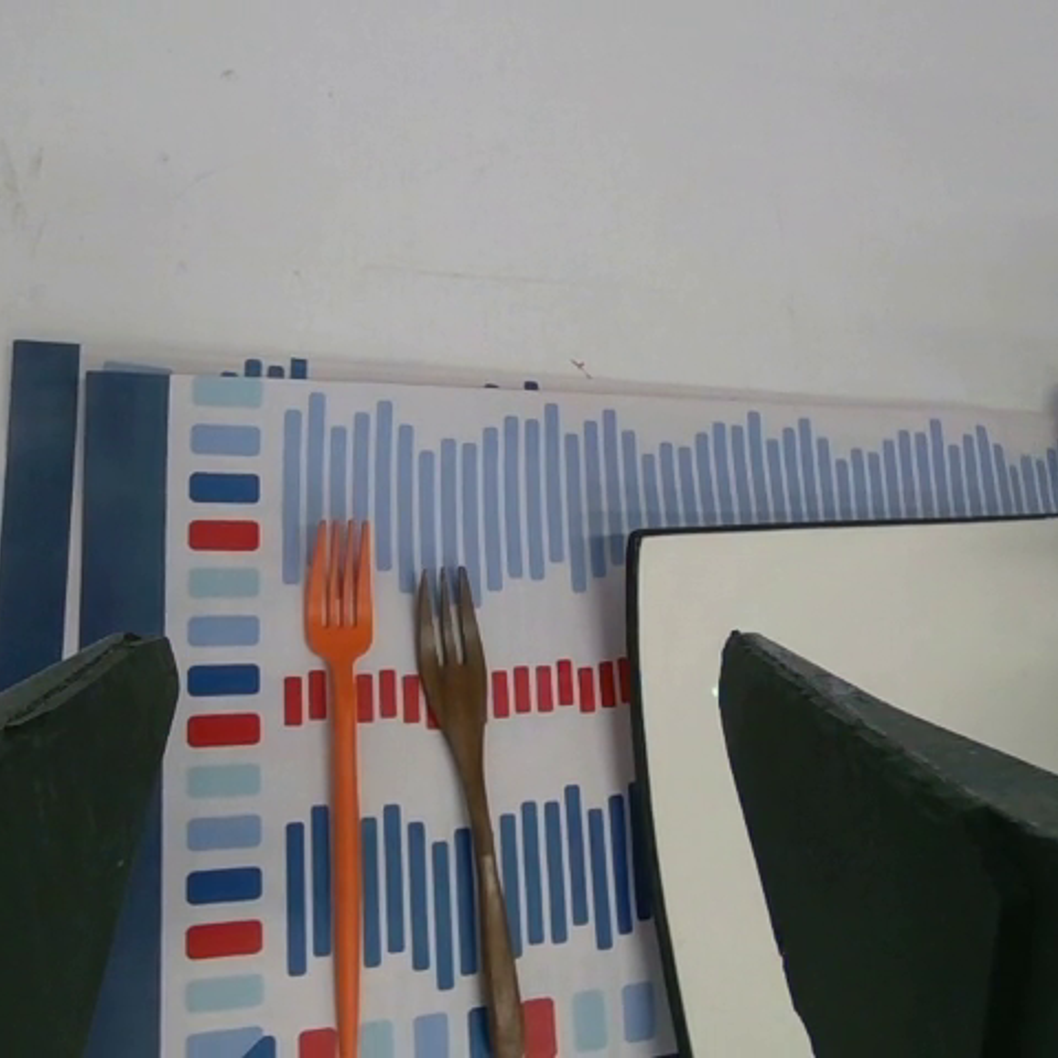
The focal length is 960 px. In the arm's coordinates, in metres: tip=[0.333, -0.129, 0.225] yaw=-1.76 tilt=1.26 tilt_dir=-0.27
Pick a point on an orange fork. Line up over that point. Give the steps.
Orange fork: at (342, 541)
Spot straight below the gripper: (299, 790)
Offset right in the image: about 0.008 m
Offset up in the image: about 0.084 m
Image right, in the arm's axes = (cos(yaw), sin(yaw)) = (cos(-1.76), sin(-1.76)) = (-0.188, -0.982)
Image up, in the arm's axes = (-sin(yaw), cos(yaw)) = (0.982, -0.188)
Move = offset right * image right + offset up * image up = 0.008 * (-0.188, -0.982) + 0.084 * (0.982, -0.188) = (0.081, -0.024) m
Target = tip + move = (0.333, -0.129) + (0.081, -0.024) = (0.414, -0.153) m
Length of the move = sqrt(0.081^2 + (-0.024)^2) = 0.084 m
Lined up to begin with (within 0.02 m)? 0.084 >= 0.02, so no
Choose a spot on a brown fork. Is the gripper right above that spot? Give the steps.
Brown fork: at (452, 671)
Spot straight below the gripper: (299, 790)
Offset right in the image: about 0.050 m
Offset up in the image: about 0.042 m
Image right, in the arm's axes = (cos(yaw), sin(yaw)) = (cos(-1.76), sin(-1.76)) = (-0.188, -0.982)
Image up, in the arm's axes = (-sin(yaw), cos(yaw)) = (0.982, -0.188)
Move = offset right * image right + offset up * image up = 0.050 * (-0.188, -0.982) + 0.042 * (0.982, -0.188) = (0.032, -0.057) m
Target = tip + move = (0.333, -0.129) + (0.032, -0.057) = (0.365, -0.186) m
Length of the move = sqrt(0.032^2 + (-0.057)^2) = 0.065 m
Lined up (within 0.02 m)? 0.065 >= 0.02, so no
